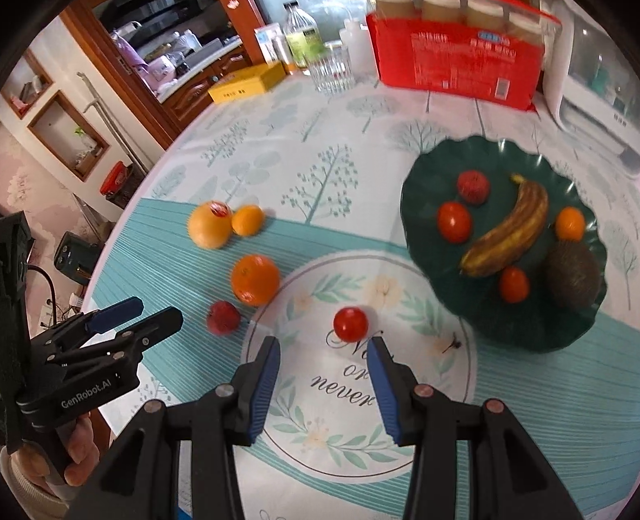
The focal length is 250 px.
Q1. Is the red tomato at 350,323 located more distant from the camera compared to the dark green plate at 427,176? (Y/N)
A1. N

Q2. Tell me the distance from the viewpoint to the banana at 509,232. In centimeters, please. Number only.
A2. 15.7

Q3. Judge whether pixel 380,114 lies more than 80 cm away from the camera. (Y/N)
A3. N

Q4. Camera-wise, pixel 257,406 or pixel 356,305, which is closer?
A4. pixel 257,406

